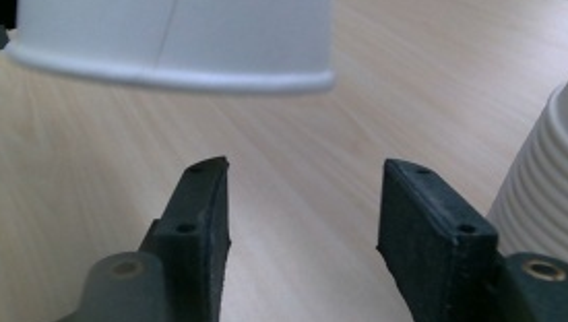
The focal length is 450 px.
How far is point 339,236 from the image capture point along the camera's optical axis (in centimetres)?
23.5

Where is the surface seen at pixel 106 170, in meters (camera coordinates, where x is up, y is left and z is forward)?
(-0.006, 0.107, 0.265)

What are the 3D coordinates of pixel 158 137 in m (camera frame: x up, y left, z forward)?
(0.015, 0.082, 0.289)

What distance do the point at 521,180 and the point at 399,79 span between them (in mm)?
202

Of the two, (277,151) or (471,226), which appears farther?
(277,151)

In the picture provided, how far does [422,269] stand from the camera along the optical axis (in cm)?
8.5

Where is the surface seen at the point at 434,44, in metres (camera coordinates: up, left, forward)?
(0.101, -0.131, 0.396)

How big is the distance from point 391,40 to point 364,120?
0.124 meters

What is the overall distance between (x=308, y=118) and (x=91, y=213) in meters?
0.152

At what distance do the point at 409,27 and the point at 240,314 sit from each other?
319 millimetres

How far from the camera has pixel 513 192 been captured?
16.6 cm

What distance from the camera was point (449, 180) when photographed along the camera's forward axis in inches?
10.62

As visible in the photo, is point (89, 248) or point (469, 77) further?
point (469, 77)

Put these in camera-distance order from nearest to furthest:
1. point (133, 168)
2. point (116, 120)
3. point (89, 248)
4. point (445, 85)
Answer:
1. point (89, 248)
2. point (133, 168)
3. point (116, 120)
4. point (445, 85)

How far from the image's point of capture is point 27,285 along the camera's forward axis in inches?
8.08

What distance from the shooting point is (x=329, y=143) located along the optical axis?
29.1cm

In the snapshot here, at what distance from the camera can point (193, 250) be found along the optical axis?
0.073m

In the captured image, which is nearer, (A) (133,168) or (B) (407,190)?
(B) (407,190)

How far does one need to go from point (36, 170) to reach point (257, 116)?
143 millimetres

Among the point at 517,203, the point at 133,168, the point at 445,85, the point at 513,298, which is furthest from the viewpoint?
the point at 445,85

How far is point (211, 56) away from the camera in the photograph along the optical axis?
0.101 m

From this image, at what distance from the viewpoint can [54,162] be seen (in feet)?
0.878

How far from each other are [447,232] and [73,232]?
0.682 feet
